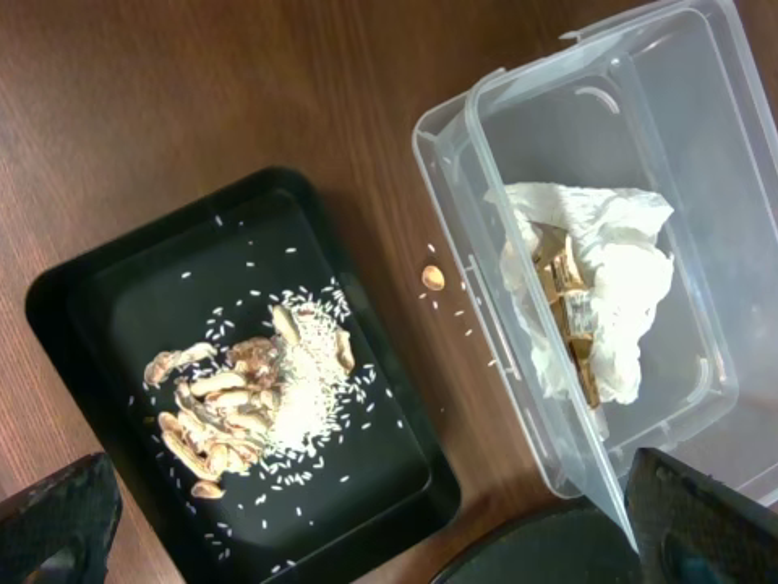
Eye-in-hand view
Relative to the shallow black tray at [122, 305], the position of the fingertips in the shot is lower.
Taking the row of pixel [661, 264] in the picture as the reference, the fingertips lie below it.
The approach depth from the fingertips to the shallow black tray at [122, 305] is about 24.1 cm.
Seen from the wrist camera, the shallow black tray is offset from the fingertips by 17.2 cm to the left.
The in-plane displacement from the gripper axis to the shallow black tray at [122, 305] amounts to 17.2 cm to the left and 9.0 cm down.
